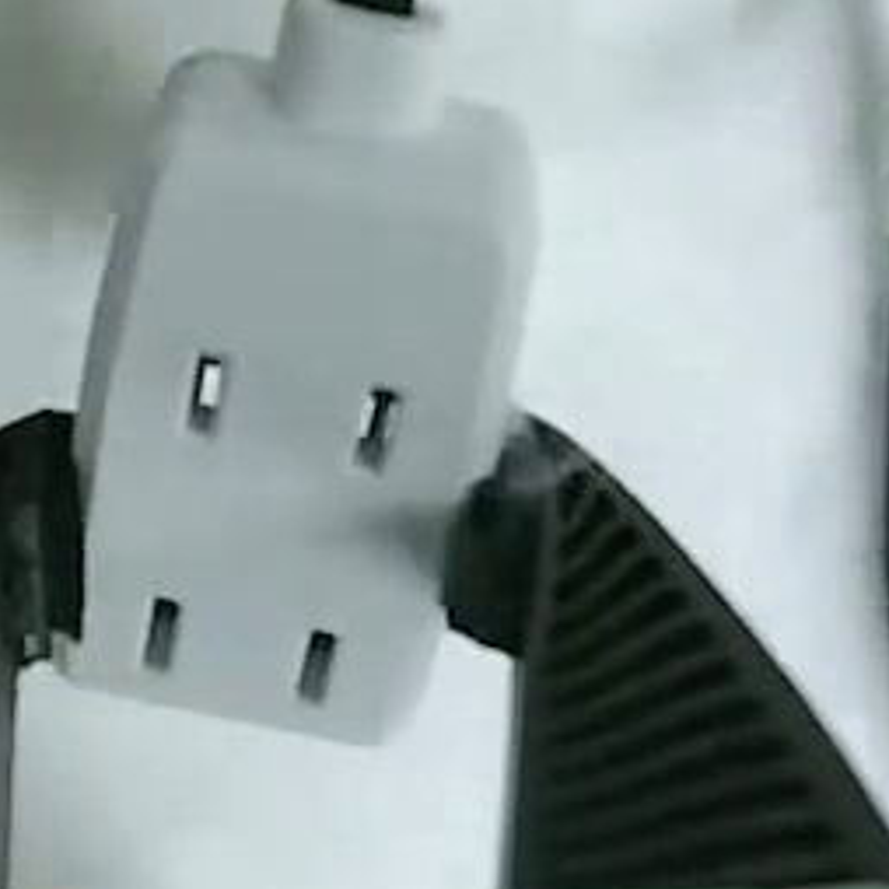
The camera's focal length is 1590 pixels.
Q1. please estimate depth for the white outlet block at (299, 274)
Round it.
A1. 12 cm from the camera.

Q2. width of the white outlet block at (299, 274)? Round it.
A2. Around 3 cm, I'd say.

